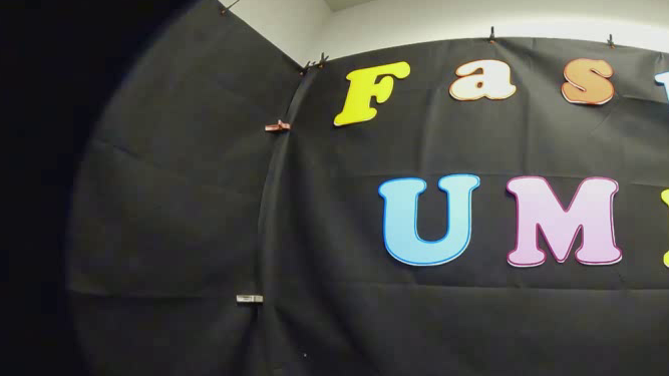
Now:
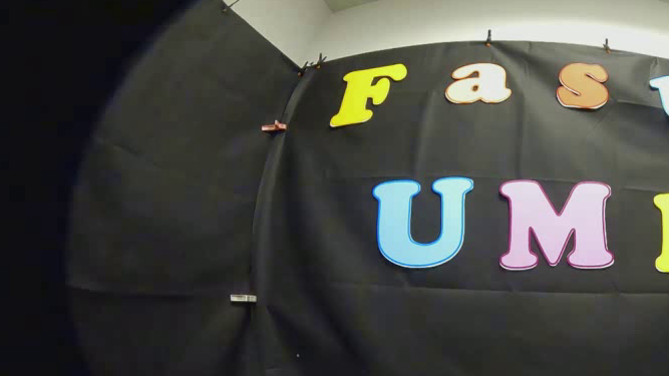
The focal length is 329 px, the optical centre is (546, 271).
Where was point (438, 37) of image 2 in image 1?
[441, 35]
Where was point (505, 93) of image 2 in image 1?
[509, 90]
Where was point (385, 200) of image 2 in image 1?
[391, 198]
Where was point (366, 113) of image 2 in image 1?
[370, 112]
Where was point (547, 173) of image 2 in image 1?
[553, 170]
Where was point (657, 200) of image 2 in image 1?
[664, 195]
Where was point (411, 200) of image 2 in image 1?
[417, 197]
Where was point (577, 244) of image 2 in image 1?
[584, 240]
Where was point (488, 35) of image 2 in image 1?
[492, 32]
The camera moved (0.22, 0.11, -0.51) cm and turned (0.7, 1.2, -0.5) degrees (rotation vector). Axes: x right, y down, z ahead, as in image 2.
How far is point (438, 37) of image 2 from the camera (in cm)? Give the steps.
In image 1: (441, 35)
Lens distortion: too large to triangulate
Depth ≈ 105.0 cm
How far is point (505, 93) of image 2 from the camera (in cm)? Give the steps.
In image 1: (509, 90)
Lens distortion: too large to triangulate
Depth ≈ 104.8 cm
